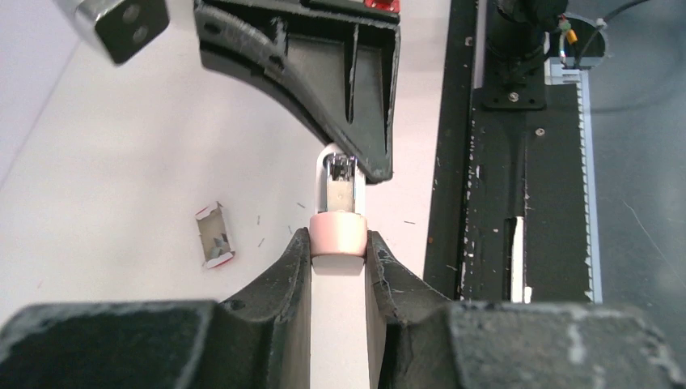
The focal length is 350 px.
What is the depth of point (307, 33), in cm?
17.8
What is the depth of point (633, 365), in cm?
3.1
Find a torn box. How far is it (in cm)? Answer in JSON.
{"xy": [213, 223], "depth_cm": 45.6}
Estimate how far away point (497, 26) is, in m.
0.404
